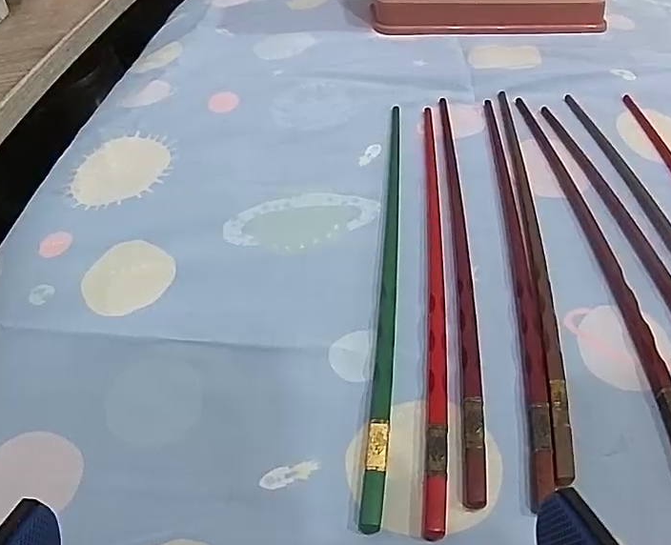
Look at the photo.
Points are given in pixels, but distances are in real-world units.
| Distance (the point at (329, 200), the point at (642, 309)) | 15 centimeters |
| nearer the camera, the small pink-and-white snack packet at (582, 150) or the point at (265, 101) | can't see any small pink-and-white snack packet |
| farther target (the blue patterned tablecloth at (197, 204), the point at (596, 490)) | the blue patterned tablecloth at (197, 204) |
